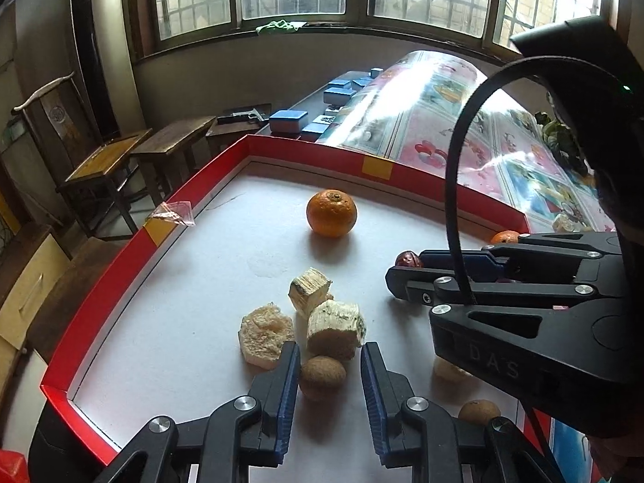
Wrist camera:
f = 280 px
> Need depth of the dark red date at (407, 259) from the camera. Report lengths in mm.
166 millimetres
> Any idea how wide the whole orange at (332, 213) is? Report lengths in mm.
33 millimetres
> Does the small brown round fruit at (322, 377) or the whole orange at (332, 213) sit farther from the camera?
the whole orange
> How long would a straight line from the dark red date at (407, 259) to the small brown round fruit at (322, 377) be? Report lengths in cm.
9.0 centimetres
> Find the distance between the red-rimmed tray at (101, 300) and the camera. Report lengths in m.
0.132 metres
